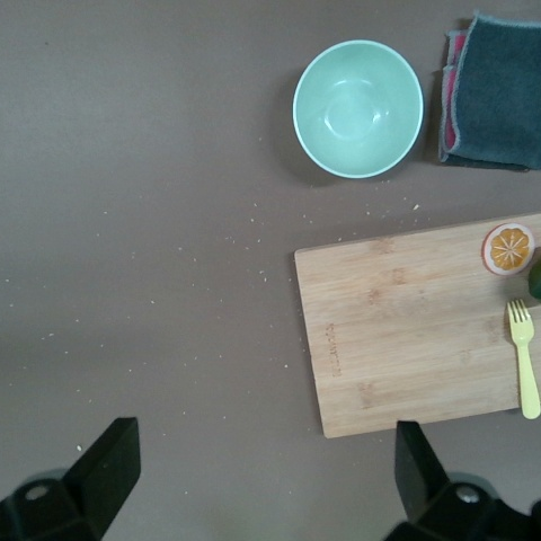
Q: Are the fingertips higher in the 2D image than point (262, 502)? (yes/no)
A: Yes.
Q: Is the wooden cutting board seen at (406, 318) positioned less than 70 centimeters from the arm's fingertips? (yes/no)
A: yes
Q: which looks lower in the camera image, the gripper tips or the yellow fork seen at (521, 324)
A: In the camera image, the gripper tips appear lower than the yellow fork seen at (521, 324).
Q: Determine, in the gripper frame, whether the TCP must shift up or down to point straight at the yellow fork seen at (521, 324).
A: In the gripper's frame, the vertical direction toward the yellow fork seen at (521, 324) is down.
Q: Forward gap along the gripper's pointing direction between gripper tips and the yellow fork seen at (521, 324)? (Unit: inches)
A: It's 12.8 inches.
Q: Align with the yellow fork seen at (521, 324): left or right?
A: Easy: right.
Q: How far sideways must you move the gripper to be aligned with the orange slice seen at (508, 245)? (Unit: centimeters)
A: My estimate is 24.2 centimeters to the right.
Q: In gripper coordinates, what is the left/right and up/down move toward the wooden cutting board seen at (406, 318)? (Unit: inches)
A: You'd move 5.3 inches to the right and 1.2 inches down.
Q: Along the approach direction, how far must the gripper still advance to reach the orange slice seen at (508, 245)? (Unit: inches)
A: The orange slice seen at (508, 245): 12.5 inches.
